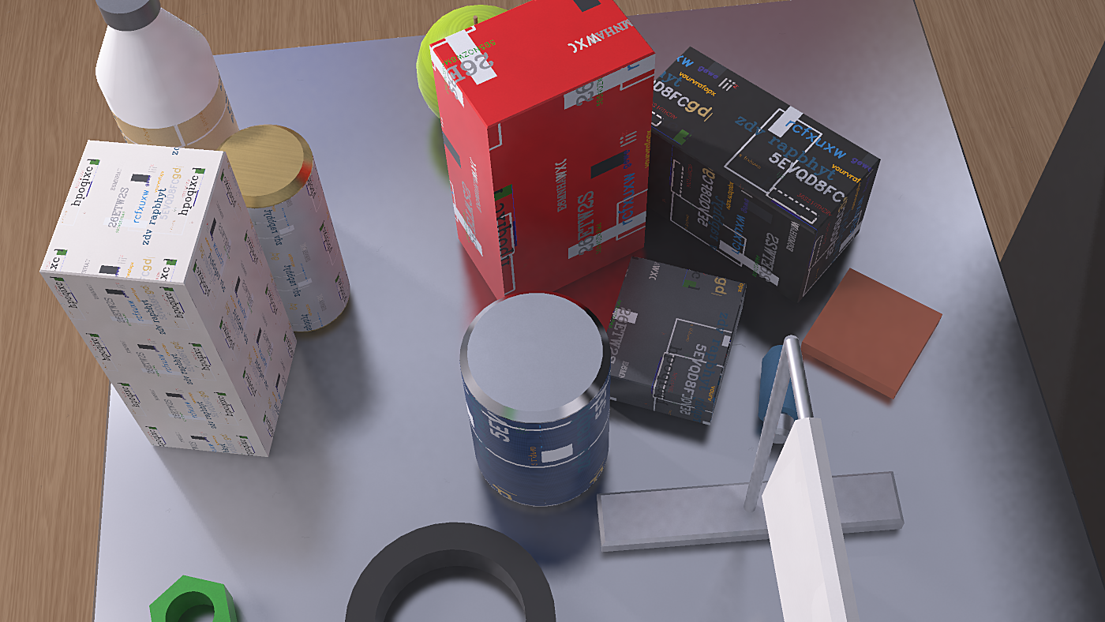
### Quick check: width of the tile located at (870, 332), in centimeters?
Roughly 5.9 cm.

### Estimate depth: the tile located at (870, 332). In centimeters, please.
I'd estimate 77.8 cm.

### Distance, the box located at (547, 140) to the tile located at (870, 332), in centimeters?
Roughly 22.9 cm.

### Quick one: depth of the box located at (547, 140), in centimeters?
The camera is 68.4 cm from the box located at (547, 140).

